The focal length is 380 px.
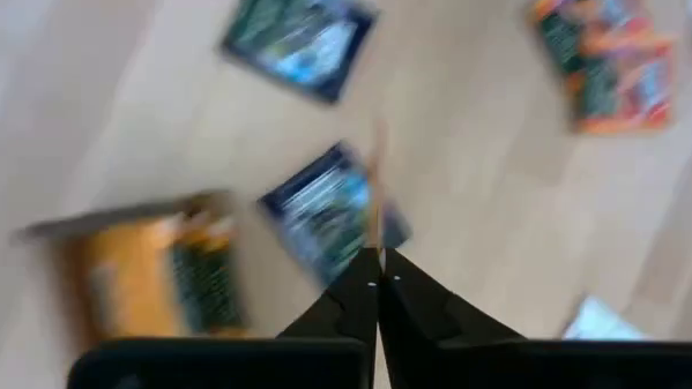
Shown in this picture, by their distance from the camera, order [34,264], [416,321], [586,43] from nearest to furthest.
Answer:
[416,321]
[34,264]
[586,43]

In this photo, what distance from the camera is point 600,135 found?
264 millimetres

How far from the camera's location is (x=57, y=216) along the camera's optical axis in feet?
0.675

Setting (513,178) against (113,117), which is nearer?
(113,117)

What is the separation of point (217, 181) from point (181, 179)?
0.020 meters

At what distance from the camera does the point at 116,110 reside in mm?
209

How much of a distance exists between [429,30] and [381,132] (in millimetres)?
72

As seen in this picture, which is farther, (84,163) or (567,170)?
(567,170)

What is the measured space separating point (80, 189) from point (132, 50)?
0.084 metres

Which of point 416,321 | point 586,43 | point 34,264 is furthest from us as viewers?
point 586,43

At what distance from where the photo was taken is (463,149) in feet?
0.809

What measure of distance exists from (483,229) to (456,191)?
0.106ft

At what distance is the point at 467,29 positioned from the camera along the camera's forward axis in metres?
0.244

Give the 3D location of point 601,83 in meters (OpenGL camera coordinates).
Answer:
(0.174, 0.076, -0.256)

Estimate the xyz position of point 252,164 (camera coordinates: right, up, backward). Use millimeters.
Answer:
(-56, 18, -223)

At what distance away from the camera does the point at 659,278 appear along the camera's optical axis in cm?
27.7

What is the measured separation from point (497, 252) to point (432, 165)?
7.5 cm

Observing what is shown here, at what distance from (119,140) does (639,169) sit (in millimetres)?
347

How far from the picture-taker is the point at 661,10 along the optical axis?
0.877 ft

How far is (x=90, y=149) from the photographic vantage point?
208 millimetres

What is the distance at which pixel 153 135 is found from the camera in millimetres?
213

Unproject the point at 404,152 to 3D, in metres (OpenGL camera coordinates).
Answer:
(0.037, 0.026, -0.240)

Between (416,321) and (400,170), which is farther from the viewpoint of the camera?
(400,170)
